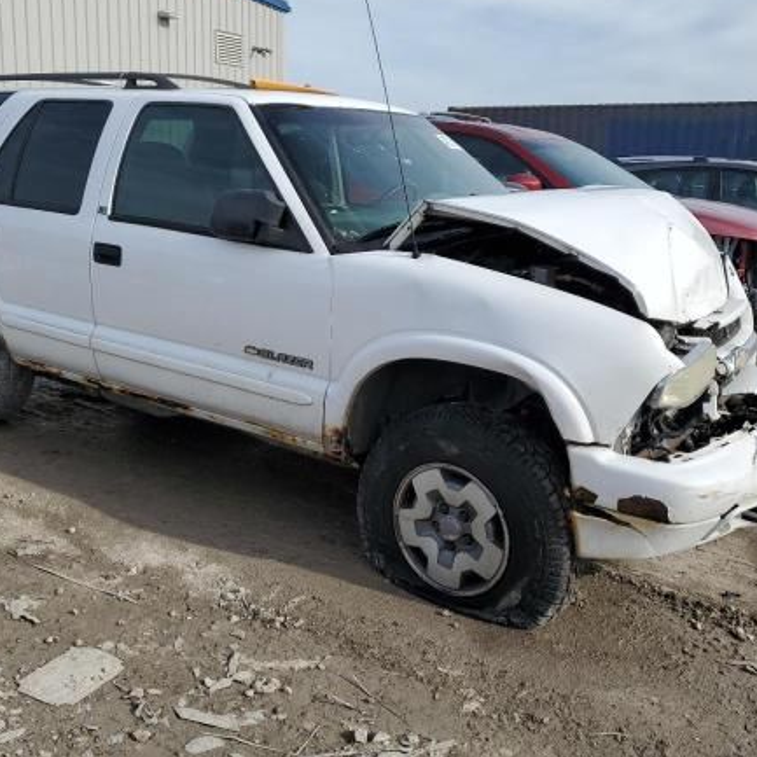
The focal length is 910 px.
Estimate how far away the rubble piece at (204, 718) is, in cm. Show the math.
Edges: (175, 713), (241, 725)
True size ≈ 19.1 cm
Size in the image = sqrt((241 - 175)^2 + (725 - 713)^2) = 67 px
Distance from the camera = focal length * true size / size in the image = 910 * 19.1 / 67 = 259.4 cm
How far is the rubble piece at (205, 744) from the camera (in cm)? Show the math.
Edges: (184, 750), (224, 739)
True size ≈ 11.1 cm
Size in the image = sqrt((224 - 184)^2 + (750 - 739)^2) = 41 px
Distance from the camera = focal length * true size / size in the image = 910 * 11.1 / 41 = 246.4 cm
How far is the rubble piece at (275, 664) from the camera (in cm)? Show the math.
Edges: (239, 665), (321, 665)
True size ≈ 25.9 cm
Size in the image = 321 - 239 = 82 px
Distance from the camera = focal length * true size / size in the image = 910 * 25.9 / 82 = 287.4 cm
